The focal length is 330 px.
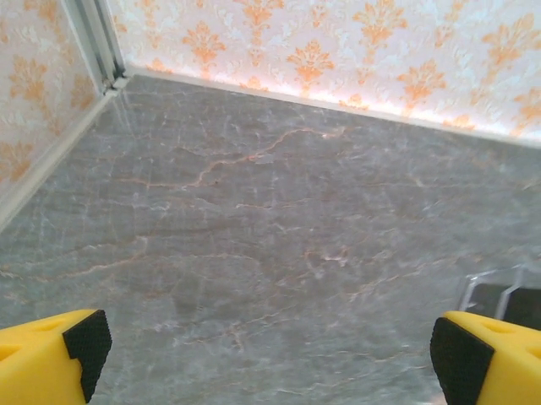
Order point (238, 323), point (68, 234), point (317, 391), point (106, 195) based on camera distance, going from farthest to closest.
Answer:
point (106, 195) > point (68, 234) > point (238, 323) > point (317, 391)

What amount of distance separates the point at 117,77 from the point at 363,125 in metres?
0.35

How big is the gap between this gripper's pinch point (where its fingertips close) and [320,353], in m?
0.17

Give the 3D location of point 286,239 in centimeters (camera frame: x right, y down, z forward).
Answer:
(1.9, 3.3, 30.4)

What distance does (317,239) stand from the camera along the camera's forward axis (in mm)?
306

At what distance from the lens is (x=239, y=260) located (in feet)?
0.95

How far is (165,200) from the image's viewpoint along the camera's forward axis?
0.32 metres

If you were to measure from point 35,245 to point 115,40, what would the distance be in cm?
31.4

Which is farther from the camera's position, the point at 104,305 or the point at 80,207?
the point at 80,207

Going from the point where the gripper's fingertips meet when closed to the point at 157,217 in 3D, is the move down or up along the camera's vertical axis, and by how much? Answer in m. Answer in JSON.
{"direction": "up", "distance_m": 0.022}

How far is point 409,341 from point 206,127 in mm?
300

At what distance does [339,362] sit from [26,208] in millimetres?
307

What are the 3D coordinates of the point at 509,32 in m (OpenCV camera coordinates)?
(0.258, -0.182, 0.351)

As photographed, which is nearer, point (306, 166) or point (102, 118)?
point (306, 166)

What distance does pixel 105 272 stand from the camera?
27.4 centimetres

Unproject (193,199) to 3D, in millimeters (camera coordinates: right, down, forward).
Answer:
(-71, -4, 326)

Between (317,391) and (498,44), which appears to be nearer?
(317,391)

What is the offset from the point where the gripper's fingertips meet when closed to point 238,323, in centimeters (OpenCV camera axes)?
(-2.2, 5.8, 16.1)

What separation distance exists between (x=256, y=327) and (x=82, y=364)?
0.604 feet

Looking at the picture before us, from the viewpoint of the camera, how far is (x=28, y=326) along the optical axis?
7.8 cm

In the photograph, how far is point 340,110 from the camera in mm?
427

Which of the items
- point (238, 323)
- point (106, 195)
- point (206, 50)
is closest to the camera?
point (238, 323)

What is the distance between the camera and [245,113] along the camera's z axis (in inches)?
16.28

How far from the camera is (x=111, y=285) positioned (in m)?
0.27

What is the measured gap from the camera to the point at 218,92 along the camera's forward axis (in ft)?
1.44

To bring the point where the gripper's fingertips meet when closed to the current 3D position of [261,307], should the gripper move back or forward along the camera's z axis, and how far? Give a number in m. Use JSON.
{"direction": "forward", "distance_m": 0.170}

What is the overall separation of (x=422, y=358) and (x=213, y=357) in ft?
0.51
